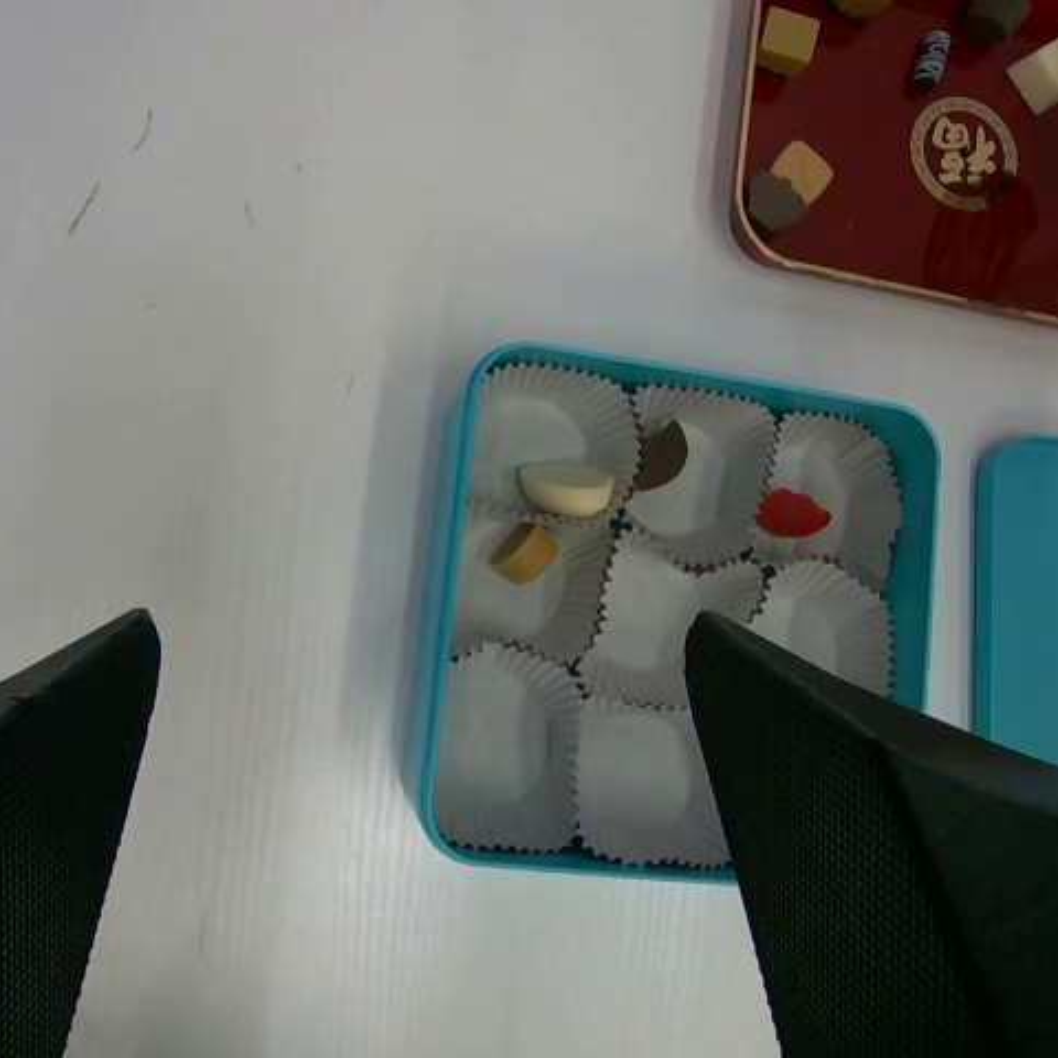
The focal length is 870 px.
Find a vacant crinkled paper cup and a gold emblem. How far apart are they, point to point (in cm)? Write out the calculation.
Vacant crinkled paper cup: at (646, 810), depth ≈ 34.9 cm
Gold emblem: at (959, 144), depth ≈ 39.9 cm
Gap across the image ≈ 33.4 cm
Depth gap = 39.9 − 34.9 = 5.0 cm
Straight-line distance = √(gap across the image² + depth gap²) = √(33.4² + 5.0²) = 33.8 cm
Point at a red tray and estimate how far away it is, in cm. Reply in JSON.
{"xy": [1028, 254], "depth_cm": 39.9}
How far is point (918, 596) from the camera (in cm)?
33.2
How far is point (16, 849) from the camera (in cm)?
9.9
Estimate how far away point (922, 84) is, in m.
0.397
